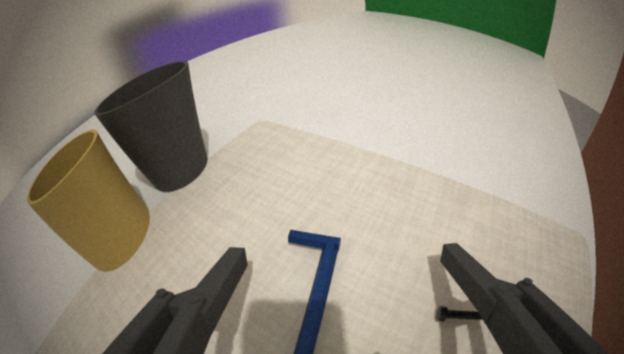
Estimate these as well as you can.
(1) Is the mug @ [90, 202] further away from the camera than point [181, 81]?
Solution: no
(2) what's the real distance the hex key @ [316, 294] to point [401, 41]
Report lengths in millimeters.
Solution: 580mm
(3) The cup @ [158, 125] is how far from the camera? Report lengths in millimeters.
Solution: 148mm
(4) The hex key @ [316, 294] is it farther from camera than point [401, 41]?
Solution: no
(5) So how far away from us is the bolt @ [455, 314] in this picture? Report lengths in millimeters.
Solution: 98mm
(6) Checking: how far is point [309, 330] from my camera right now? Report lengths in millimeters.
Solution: 102mm
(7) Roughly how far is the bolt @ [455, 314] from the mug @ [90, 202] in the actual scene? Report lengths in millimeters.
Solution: 223mm
